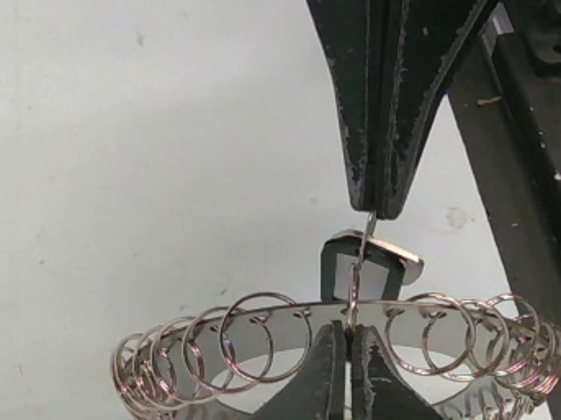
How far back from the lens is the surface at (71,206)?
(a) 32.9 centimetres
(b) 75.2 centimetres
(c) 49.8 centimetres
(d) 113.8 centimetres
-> a
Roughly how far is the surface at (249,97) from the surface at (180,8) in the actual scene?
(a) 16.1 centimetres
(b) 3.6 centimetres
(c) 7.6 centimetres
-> c
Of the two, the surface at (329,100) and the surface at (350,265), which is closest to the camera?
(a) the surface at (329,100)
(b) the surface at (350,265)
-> b
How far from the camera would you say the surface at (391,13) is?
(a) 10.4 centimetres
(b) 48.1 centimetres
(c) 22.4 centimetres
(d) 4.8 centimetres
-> a
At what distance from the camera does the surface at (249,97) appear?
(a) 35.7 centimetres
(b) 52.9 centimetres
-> a
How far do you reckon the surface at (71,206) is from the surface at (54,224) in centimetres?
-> 1.2 centimetres
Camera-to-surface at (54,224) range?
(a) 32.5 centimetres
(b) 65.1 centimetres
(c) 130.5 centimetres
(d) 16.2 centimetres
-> a
